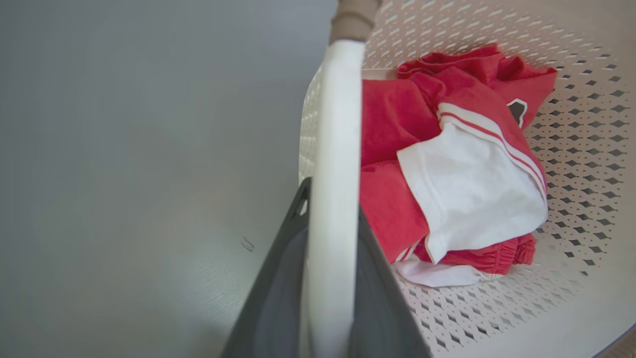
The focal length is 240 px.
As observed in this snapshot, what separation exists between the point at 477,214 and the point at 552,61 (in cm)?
14.3

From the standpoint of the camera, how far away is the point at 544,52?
0.589ft

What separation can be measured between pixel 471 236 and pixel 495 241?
0.021 metres

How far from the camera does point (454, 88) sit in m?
0.171

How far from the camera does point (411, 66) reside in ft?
0.655

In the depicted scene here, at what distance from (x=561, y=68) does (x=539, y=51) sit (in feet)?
0.095

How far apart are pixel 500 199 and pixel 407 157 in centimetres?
7.6

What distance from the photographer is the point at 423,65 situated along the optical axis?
0.193 m

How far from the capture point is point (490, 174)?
0.517ft

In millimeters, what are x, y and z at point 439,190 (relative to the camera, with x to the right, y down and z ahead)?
(80, 13, 155)

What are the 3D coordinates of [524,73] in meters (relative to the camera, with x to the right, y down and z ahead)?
(0.169, -0.079, 0.189)

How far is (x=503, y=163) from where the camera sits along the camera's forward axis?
156 mm

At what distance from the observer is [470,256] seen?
0.645 feet

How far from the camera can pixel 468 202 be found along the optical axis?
0.527 ft

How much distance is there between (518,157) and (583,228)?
0.356 feet

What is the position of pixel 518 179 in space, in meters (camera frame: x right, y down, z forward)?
(0.141, 0.007, 0.163)

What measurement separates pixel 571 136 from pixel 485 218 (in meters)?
0.122

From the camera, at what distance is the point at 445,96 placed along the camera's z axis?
0.167 metres
